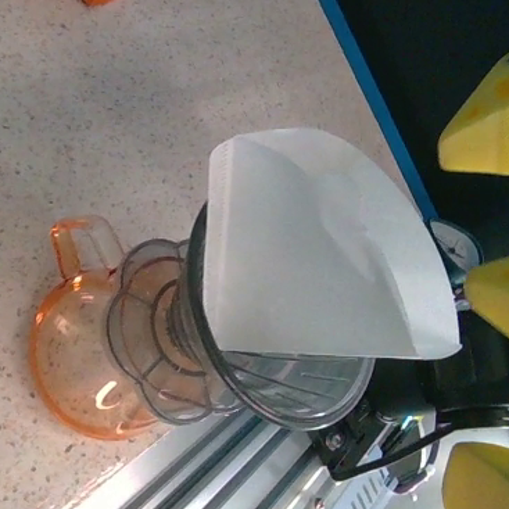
In this image, the orange-tinted server near (71, 371) sits on the gripper's left.
The axial distance from the jaws to the orange-tinted server near (71, 371) is 18.4 centimeters.
